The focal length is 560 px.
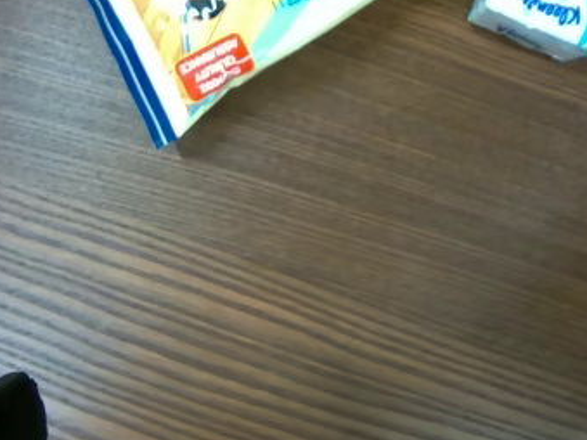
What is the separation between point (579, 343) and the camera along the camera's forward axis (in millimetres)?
266

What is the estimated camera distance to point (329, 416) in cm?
26.6

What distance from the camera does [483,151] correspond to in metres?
0.258

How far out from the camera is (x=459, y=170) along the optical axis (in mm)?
258

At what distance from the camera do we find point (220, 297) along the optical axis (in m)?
0.260

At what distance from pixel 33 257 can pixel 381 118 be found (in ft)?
0.552

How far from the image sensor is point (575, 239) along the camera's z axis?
0.262 m

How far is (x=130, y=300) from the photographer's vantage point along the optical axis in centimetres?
25.9

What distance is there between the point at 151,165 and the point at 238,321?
0.081m

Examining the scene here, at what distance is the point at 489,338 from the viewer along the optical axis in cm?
26.4

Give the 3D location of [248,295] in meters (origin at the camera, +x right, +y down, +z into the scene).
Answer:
(-0.020, 0.034, 0.260)

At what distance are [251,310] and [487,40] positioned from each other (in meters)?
0.166

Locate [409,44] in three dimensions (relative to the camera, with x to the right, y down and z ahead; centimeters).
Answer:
(5.3, -8.1, 25.3)

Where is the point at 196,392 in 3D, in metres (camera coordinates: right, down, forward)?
(-0.044, 0.079, 0.263)

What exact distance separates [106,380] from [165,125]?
0.396ft

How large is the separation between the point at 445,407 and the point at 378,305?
6.0 centimetres

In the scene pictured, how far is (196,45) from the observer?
214 millimetres

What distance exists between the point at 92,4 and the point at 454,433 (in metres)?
0.249
